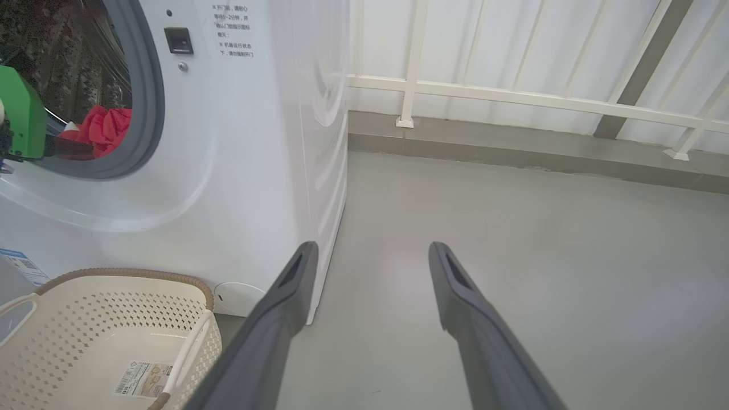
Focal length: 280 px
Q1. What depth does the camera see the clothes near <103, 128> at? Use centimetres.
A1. 31.7

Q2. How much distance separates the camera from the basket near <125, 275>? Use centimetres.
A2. 42.5

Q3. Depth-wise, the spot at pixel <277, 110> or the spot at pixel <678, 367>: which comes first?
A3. spot at pixel <277, 110>

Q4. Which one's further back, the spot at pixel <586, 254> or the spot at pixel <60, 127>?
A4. spot at pixel <586, 254>

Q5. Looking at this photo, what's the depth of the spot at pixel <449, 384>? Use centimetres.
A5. 41.0

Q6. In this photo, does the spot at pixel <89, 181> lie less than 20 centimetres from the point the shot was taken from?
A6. no

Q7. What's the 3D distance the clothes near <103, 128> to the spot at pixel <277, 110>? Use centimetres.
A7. 24.0

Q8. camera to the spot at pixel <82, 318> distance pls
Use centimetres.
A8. 43.4

